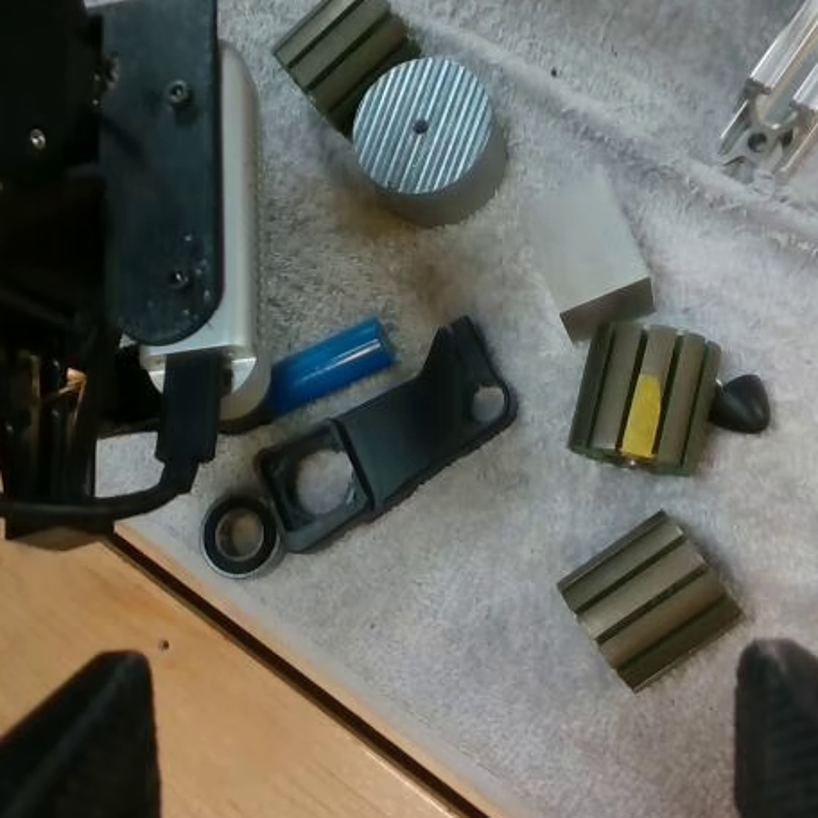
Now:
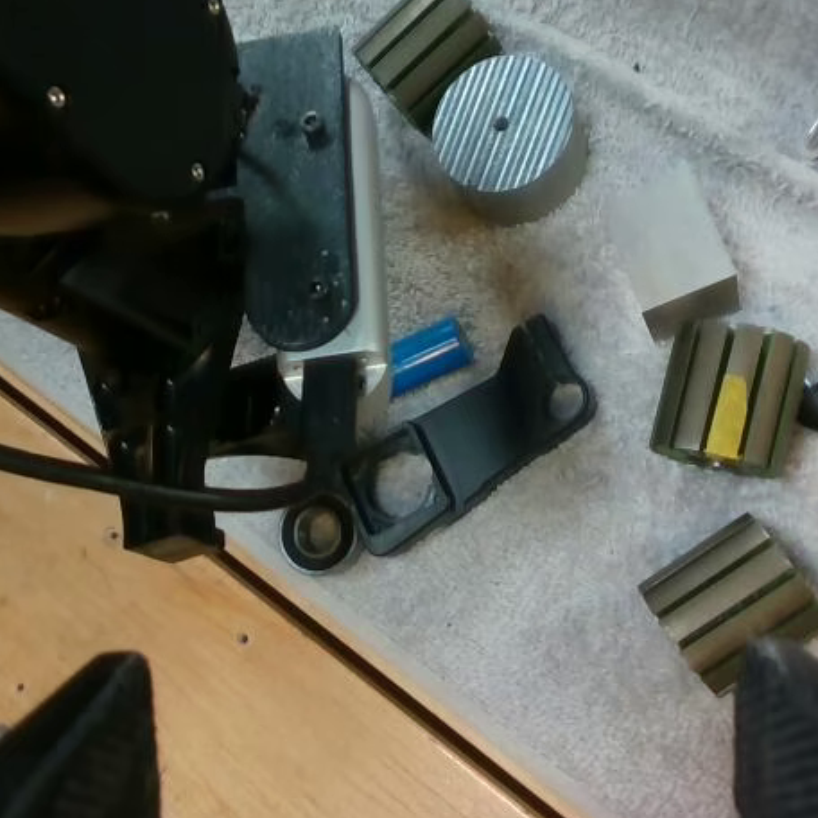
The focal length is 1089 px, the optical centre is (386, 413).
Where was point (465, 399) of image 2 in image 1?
[387, 399]
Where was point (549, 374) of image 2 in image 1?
[472, 375]
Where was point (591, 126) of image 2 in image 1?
[509, 130]
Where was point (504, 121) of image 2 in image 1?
[424, 123]
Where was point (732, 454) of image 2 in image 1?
[647, 453]
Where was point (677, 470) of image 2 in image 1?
[595, 469]
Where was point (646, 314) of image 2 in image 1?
[564, 316]
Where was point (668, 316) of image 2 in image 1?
[584, 318]
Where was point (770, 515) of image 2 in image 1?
[684, 512]
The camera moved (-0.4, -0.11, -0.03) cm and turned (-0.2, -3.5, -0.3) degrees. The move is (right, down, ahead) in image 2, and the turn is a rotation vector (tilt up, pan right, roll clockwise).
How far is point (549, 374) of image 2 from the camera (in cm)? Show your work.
Same point in image 1: (472, 375)
Lens distortion: small
Corrected for the turn = (472, 375) rotated by (0.2, 3.5, 0.3) degrees = (540, 372)
Disparity in x = 540 - 549 = -9 px, too small to triangulate
Estimated depth ≈ 36.6 cm
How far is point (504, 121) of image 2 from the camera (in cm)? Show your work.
Same point in image 1: (424, 123)
Lens distortion: small
Corrected for the turn = (424, 123) rotated by (0.2, 3.5, 0.3) degrees = (492, 118)
Disparity in x = 492 - 504 = -12 px
Pixels from centre = 492 - 386 = 106 px
Depth = (focal length * move right - pixels from centre * move ahead) / disparity = (1089 * (-0.4) - 106 * (-0.03)) / (-12) = (-435.6 - (-3.18)) / (-12) = -432.42 / (-12) = 36.0 cm
